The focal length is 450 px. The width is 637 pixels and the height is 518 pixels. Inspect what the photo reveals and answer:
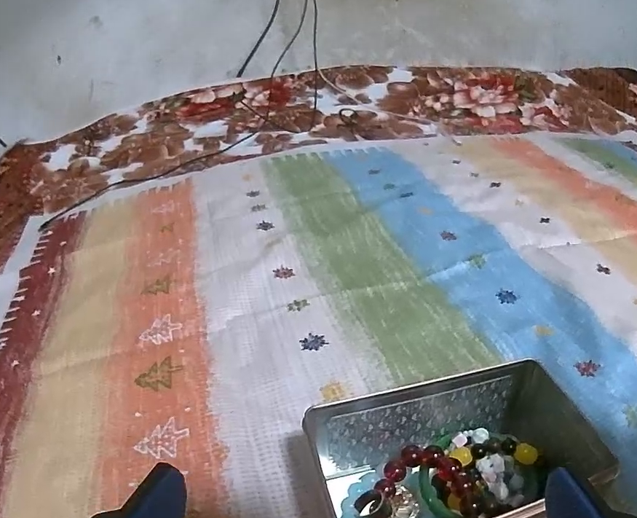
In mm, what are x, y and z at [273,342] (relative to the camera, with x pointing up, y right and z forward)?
(-69, -38, 369)

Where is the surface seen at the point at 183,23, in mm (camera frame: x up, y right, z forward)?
(615, -353, 1002)

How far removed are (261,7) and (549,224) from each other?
902mm

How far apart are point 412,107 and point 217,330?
793mm

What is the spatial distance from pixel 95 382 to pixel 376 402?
0.25m

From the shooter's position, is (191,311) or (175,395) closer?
(175,395)

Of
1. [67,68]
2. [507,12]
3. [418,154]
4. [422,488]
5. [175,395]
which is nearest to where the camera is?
[422,488]

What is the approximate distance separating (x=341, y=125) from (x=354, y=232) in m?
0.48

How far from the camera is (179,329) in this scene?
0.40 m

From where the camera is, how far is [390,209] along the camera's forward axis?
572 millimetres

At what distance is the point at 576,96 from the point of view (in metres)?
1.02

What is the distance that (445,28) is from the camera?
1107mm

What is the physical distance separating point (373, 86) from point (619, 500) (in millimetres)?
1016

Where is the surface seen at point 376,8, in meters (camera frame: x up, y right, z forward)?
(0.680, 0.132, 1.060)

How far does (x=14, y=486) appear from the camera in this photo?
24.6cm

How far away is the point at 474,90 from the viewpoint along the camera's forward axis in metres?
1.01

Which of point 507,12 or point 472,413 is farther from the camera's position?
point 507,12

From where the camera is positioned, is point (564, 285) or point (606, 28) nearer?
point (564, 285)

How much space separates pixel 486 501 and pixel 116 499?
0.760 ft

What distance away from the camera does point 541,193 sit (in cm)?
60.0

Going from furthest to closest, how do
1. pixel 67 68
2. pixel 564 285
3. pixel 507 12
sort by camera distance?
1. pixel 507 12
2. pixel 67 68
3. pixel 564 285

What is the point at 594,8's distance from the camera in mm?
1100

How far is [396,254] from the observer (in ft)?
1.56
